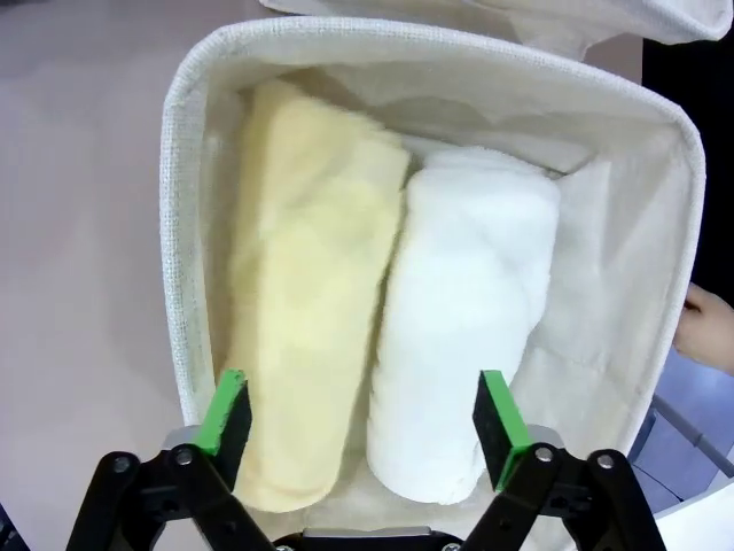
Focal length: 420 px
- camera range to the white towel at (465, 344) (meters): 0.196
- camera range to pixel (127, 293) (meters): 0.240
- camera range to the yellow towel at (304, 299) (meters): 0.179
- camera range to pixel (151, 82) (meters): 0.202
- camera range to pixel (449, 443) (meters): 0.219
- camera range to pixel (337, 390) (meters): 0.200
